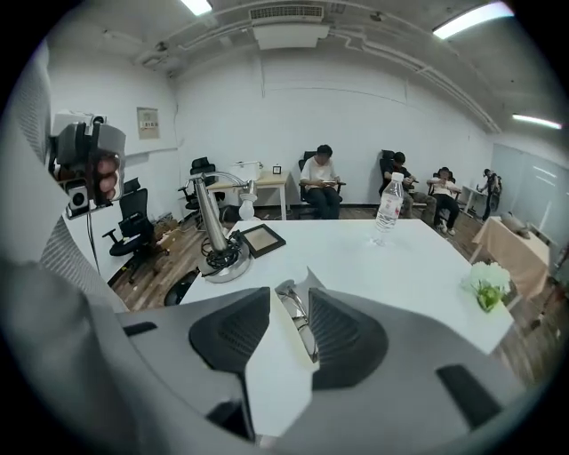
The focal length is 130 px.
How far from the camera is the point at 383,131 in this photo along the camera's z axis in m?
1.790

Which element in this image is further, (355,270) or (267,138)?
(267,138)

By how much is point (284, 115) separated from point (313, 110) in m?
0.498

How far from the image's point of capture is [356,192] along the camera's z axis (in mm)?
2365

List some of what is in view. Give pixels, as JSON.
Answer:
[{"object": "glasses", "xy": [293, 307]}]

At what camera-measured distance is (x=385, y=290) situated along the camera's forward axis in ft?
0.810

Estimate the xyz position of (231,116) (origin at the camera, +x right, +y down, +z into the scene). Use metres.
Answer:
(-0.996, -1.929, 1.944)

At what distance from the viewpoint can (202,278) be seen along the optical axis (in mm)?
316

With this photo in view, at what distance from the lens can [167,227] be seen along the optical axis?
1878 millimetres

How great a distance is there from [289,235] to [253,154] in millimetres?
2260

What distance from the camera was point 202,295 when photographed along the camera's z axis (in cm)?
27.1

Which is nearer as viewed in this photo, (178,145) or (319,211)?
(319,211)

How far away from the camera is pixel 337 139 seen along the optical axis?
1989 mm

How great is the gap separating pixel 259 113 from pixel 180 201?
242.9 centimetres

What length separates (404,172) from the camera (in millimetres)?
1821

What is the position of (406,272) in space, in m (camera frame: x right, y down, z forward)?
(0.320, 0.131, 0.275)

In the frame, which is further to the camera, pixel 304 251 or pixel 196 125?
pixel 196 125

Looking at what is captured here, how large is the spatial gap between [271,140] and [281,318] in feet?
8.177
